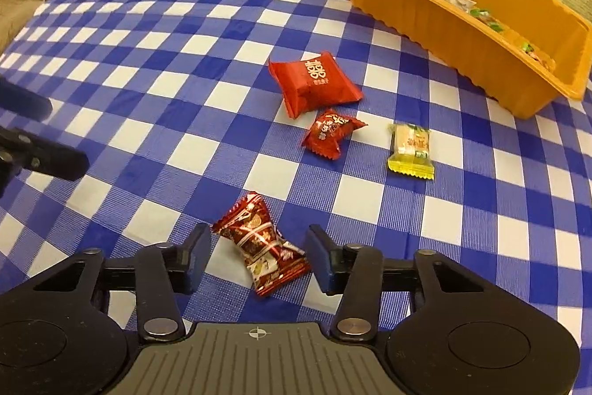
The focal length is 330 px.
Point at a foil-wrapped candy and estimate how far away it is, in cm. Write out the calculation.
Pixel: (263, 244)
Edge pixels: (233, 205), (286, 283)
Apparent span = sqrt((286 - 233)^2 + (283 - 205)^2) = 94 px
Real span: about 4.9 cm
Depth = focal length * real span / apparent span = 330 * 4.9 / 94 = 17.2 cm
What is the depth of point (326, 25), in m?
0.293
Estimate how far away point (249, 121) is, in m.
0.230
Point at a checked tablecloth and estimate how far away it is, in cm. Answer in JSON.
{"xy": [152, 93], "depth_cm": 25.6}
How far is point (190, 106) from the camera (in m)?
0.243
